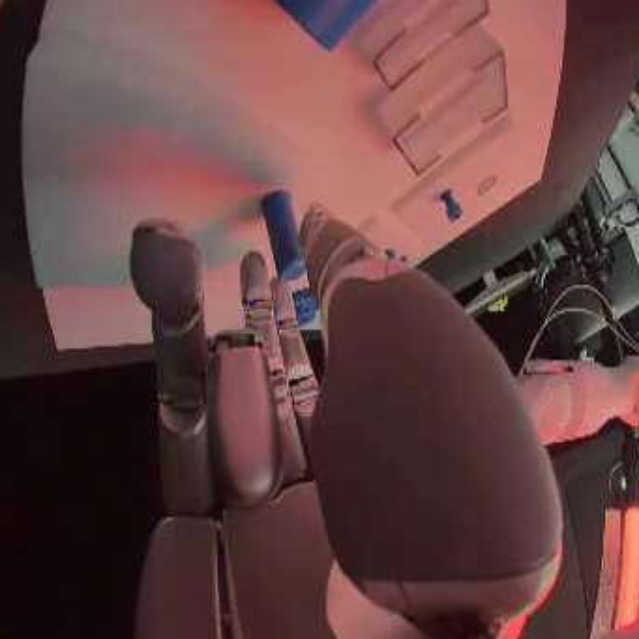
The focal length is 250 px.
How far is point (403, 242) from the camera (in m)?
0.26
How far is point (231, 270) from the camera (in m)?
0.18
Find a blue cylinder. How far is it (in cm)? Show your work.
Pixel: (278, 207)
Edges: (273, 191), (293, 277)
Size in pixels = sqrt((293 - 273)^2 + (277 - 191)^2) = 88 px
Real size: about 4.0 cm
Distance from the camera = focal length * real size / size in pixels = 250 * 4.0 / 88 = 11.4 cm
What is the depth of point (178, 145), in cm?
8.2
